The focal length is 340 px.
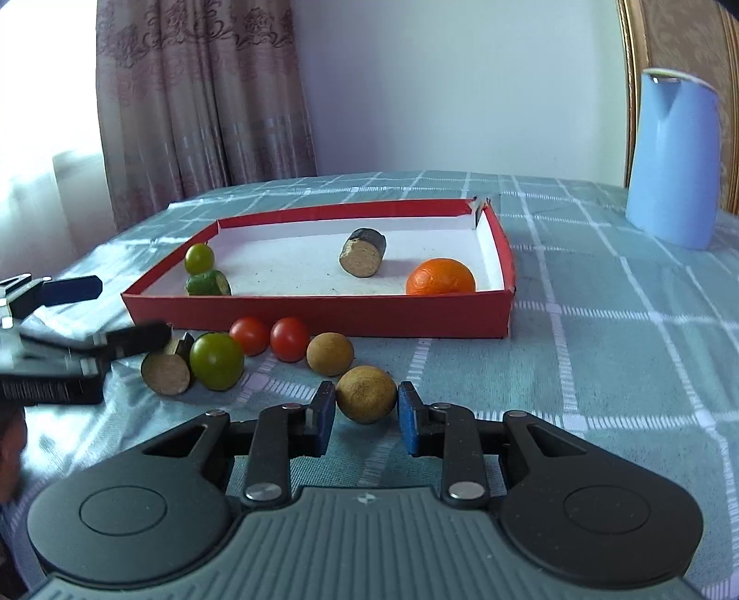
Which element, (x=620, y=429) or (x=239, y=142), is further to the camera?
(x=239, y=142)

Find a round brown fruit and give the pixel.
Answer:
(366, 393)

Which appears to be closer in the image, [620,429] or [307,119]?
[620,429]

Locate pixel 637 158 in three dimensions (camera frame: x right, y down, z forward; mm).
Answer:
(385, -214, 343)

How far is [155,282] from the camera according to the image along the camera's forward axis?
299 mm

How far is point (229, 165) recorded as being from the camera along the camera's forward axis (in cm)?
109.9

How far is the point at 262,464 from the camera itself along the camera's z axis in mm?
65

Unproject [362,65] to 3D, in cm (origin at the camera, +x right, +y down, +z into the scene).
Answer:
(-1.6, -91.2, 106.5)

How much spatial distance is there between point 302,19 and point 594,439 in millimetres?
1603

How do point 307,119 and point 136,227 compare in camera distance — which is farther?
point 307,119

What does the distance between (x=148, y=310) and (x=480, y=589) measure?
0.976ft

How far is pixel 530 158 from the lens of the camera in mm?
948

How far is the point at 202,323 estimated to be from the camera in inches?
9.60

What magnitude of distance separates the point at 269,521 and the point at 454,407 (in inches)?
2.62

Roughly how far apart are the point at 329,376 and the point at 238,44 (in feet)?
4.58

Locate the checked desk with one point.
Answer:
[601,369]

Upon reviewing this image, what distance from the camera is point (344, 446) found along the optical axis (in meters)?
0.14

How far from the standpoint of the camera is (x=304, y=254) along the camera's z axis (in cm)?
34.9

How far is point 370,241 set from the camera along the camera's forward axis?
0.28m
